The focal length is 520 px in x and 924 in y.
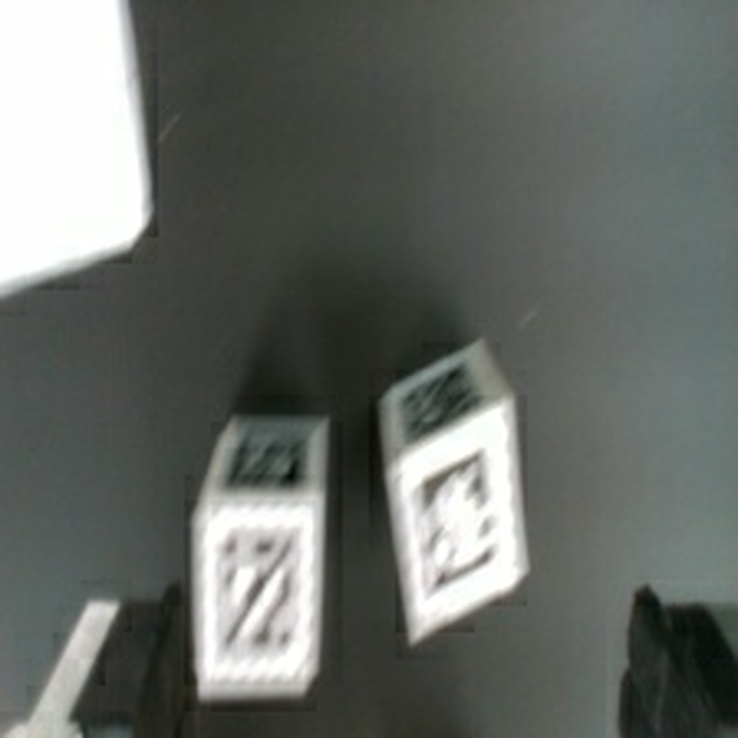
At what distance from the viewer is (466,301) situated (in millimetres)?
164

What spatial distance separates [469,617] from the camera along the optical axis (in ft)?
0.601

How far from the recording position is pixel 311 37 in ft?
0.485

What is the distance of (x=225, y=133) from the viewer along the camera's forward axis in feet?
0.494

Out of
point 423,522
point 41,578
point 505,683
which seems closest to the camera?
point 423,522

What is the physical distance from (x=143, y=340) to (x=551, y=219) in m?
0.127

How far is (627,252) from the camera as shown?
0.166 m

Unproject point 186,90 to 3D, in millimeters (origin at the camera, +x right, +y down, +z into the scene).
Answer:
(-53, -43, 148)

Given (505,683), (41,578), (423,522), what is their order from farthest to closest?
(505,683) → (41,578) → (423,522)

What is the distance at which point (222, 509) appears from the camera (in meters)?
0.137

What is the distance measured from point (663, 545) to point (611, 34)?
10.1 centimetres

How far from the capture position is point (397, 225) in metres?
0.158

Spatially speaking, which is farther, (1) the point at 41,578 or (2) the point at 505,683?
(2) the point at 505,683

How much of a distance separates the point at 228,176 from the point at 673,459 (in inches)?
6.12

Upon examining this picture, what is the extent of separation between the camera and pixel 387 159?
0.155 m

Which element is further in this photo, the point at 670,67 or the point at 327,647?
the point at 327,647

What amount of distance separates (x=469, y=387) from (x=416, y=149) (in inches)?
1.68

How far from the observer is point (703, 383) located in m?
0.175

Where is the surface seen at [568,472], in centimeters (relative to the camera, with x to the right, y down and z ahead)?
(6.6, 2.1, 17.7)

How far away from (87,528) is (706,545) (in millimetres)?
211

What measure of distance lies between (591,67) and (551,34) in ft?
0.045

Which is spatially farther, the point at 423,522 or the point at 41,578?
the point at 41,578

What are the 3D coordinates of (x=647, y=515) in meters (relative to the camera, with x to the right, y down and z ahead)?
(0.095, 0.030, 0.182)
